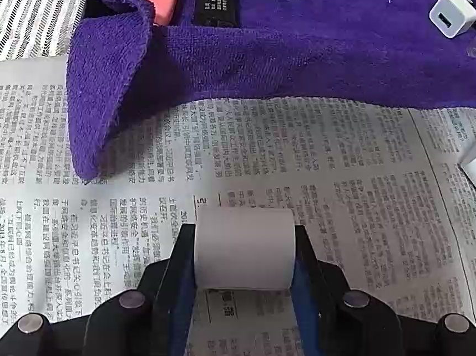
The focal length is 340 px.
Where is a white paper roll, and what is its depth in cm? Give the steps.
Location: (246, 247)
Edge pixels: (194, 247), (294, 249)
Size in pixels = sqrt((294 - 194)**2 + (249 - 247)**2) = 100 px
Actual size ~ 3.1 cm
Distance = focal length * actual size / size in pixels = 340 * 3.1 / 100 = 10.5 cm
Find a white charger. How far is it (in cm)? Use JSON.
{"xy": [452, 15], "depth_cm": 20.3}
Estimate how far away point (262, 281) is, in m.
0.102
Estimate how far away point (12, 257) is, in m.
0.106
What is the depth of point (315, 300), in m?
0.079
